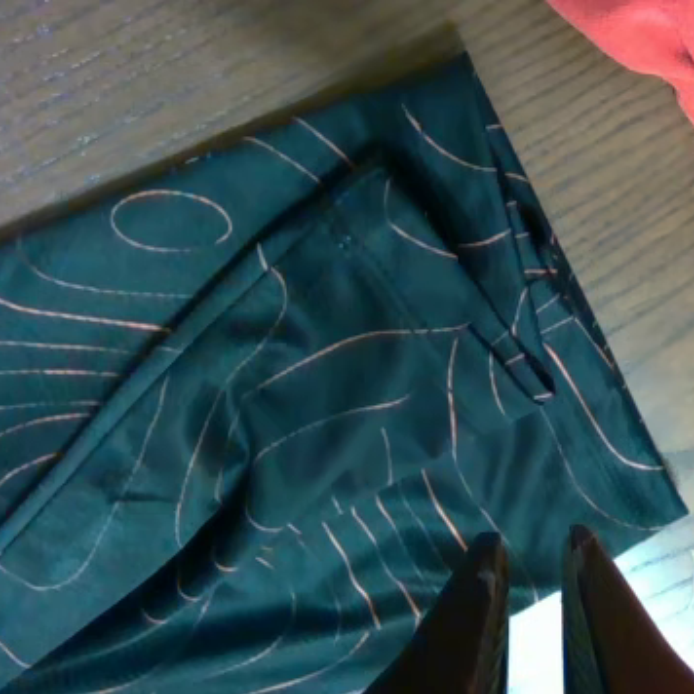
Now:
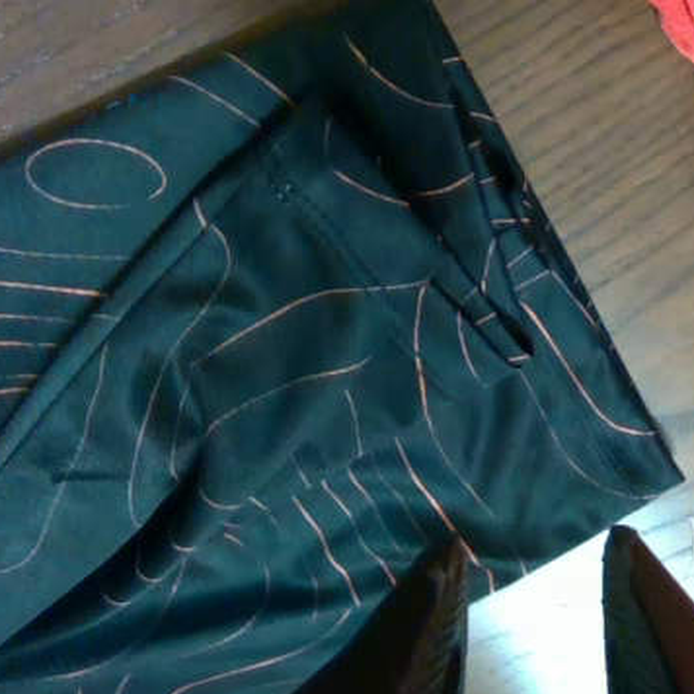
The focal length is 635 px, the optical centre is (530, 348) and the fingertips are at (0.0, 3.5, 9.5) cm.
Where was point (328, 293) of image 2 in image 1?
[378, 333]
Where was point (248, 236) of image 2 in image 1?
[307, 280]
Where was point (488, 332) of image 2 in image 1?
[516, 371]
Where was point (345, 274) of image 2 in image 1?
[396, 317]
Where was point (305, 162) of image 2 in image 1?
[365, 217]
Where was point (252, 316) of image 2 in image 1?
[302, 352]
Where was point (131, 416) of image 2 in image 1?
[185, 441]
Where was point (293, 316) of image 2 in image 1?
[342, 353]
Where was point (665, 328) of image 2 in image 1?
[673, 371]
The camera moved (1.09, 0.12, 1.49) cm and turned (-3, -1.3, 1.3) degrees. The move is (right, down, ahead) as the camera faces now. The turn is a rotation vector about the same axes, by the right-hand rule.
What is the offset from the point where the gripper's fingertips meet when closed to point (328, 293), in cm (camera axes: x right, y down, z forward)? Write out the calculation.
In image 1: (378, 333)
Lens distortion: small
Without the rotation = (378, 333) rotated by (3, 1.3, -1.3) degrees = (392, 303)
Parallax in x = 392 − 328 = 64 px
Pixels from centre = 392 − 530 = -138 px
Depth = (focal length × move right − pixels from centre × move ahead) ÷ parallax = (635 × 1.09 − (-138) × 1.49) ÷ 64 = (692.15 − (-205.62)) ÷ 64 = 897.77 ÷ 64 = 14.0 cm
Right of the camera = (x − centre x) × depth ÷ focal length = (328 − 530) × 14.0 ÷ 635 = -4.5 cm
Down from the camera = (y − centre y) × depth ÷ focal length = (293 − 348) × 14.0 ÷ 635 = -1.2 cm
From the fingertips = (right, down, depth) − fingertips = (-4.5, -1.2, 14.0) − (0.0, 3.5, 9.5) = (-4.5, -4.7, 4.5) cm
Between the fingers? no
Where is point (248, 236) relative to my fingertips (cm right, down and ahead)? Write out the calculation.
In image 1: (307, 280)
Lens distortion: small
Without the rotation = (307, 280) rotated by (3, 1.3, -1.3) degrees = (320, 252)
Parallax in x = 320 − 248 = 72 px
Pixels from centre = 320 − 530 = -210 px
Depth = (focal length × move right − pixels from centre × move ahead) ÷ parallax = (635 × 1.09 − (-210) × 1.49) ÷ 72 = (692.15 − (-312.9)) ÷ 72 = 1005.05 ÷ 72 = 14.0 cm
Right of the camera = (x − centre x) × depth ÷ focal length = (248 − 530) × 14.0 ÷ 635 = -6.2 cm
Down from the camera = (y − centre y) × depth ÷ focal length = (236 − 348) × 14.0 ÷ 635 = -2.5 cm
From the fingertips = (right, down, depth) − fingertips = (-6.2, -2.5, 14.0) − (0.0, 3.5, 9.5) = (-6.2, -6.0, 4.5) cm
Between the fingers? no
